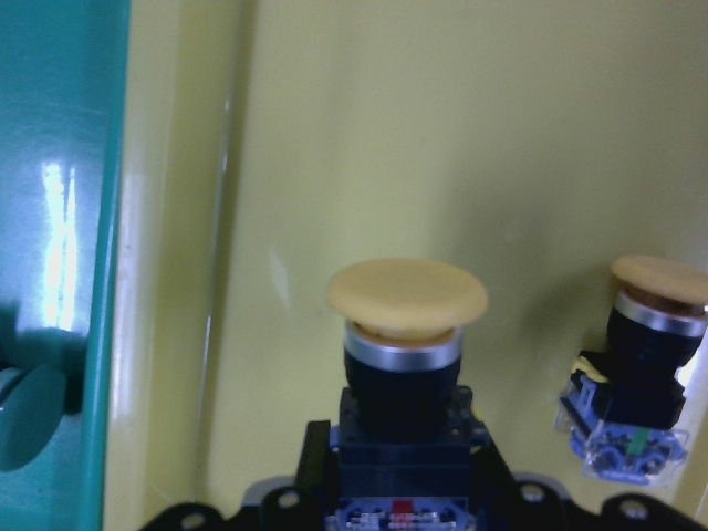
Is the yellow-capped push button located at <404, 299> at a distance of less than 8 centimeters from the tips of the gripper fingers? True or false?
true
